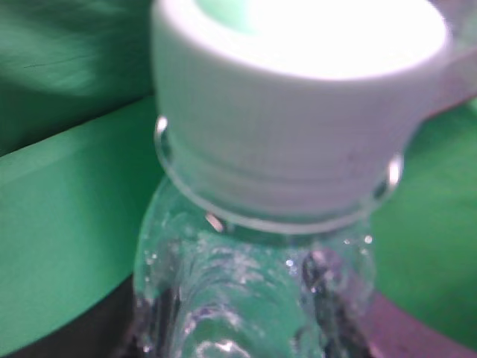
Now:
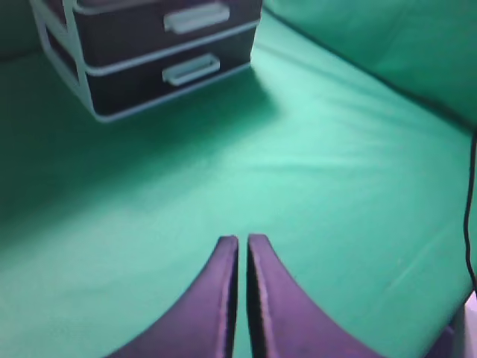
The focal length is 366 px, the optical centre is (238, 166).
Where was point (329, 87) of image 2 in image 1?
out of view
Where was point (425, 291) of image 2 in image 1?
out of view
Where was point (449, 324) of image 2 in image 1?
out of view
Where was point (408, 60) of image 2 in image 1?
out of view
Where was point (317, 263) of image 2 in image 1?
out of view
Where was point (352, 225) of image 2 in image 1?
out of view
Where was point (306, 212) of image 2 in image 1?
out of view
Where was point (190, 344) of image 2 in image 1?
on the gripper
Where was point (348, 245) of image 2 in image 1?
out of view
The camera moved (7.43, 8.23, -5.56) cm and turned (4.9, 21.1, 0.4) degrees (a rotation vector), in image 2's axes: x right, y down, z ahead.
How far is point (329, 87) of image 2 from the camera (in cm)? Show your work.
In image 1: out of view, so can't triangulate
Depth ≈ 77.2 cm
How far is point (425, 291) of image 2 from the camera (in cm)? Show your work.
In image 1: out of view, so can't triangulate
Depth ≈ 50.1 cm
